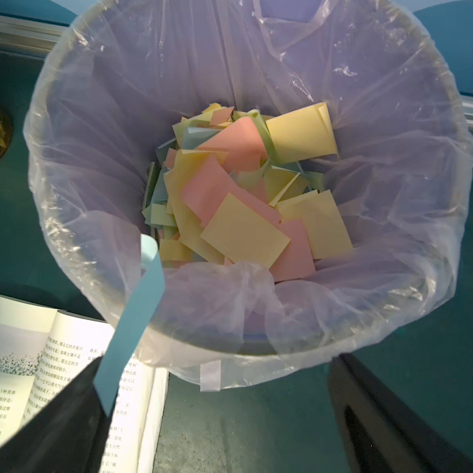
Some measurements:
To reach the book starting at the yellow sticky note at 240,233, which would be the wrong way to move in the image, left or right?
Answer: Right
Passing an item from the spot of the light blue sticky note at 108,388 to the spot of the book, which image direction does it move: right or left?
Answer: Left
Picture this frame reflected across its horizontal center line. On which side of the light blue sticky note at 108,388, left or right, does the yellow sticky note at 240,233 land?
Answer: Right
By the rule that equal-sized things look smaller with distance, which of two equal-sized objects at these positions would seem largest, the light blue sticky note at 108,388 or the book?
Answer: The light blue sticky note
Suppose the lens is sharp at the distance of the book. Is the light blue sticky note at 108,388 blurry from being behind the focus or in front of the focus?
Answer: In front of the focus
